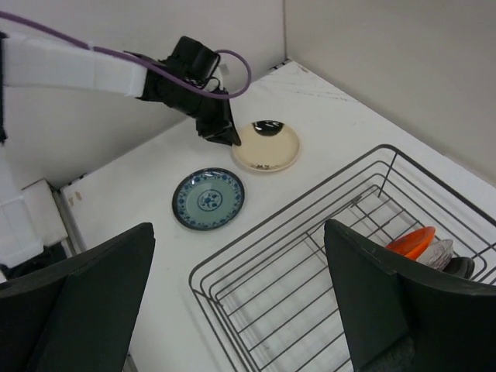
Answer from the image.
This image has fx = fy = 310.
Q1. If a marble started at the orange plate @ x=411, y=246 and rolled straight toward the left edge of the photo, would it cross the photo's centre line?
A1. yes

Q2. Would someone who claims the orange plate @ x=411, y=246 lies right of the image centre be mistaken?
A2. no

